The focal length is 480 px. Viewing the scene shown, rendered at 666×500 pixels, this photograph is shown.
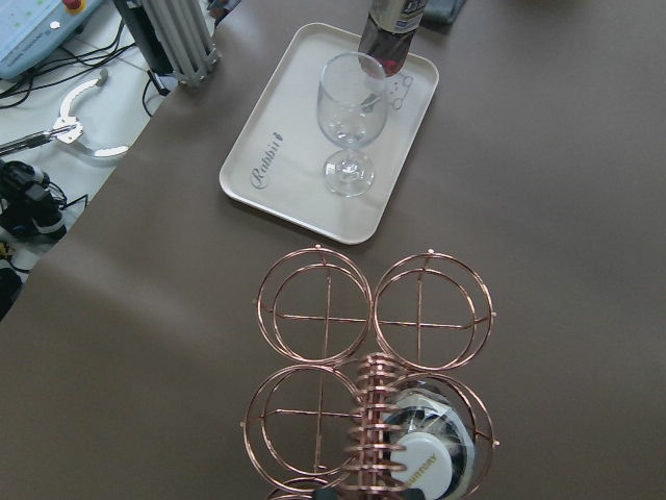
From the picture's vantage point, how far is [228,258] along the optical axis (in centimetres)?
58.7

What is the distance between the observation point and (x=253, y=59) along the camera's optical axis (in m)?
0.682

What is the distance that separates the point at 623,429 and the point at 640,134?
38.0 centimetres

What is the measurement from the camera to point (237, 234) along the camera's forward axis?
598mm

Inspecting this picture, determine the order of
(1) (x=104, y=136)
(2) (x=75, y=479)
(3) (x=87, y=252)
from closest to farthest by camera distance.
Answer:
(2) (x=75, y=479), (3) (x=87, y=252), (1) (x=104, y=136)

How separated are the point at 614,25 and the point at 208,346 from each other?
2.367 ft

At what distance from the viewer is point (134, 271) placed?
581mm

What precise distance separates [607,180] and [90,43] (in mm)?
1018

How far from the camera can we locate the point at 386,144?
629 mm

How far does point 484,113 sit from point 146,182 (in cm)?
45.4

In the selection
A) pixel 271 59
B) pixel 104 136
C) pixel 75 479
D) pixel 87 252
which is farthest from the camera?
pixel 104 136

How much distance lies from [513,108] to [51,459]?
696mm

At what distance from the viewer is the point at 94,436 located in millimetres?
519

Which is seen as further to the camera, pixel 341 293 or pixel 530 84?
pixel 530 84

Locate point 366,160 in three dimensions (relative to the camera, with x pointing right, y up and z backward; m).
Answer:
(0.043, 0.117, -0.619)

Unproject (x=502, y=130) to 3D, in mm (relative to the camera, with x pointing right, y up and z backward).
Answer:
(223, 162, -642)

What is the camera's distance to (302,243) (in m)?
0.598

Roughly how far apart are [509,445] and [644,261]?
0.280 meters

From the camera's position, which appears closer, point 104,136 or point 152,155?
point 152,155

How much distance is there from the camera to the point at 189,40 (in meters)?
0.595

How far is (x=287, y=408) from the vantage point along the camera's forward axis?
53.6 centimetres

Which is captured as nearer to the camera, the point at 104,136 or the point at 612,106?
the point at 612,106

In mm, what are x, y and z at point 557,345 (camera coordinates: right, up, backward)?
(255, -105, -550)
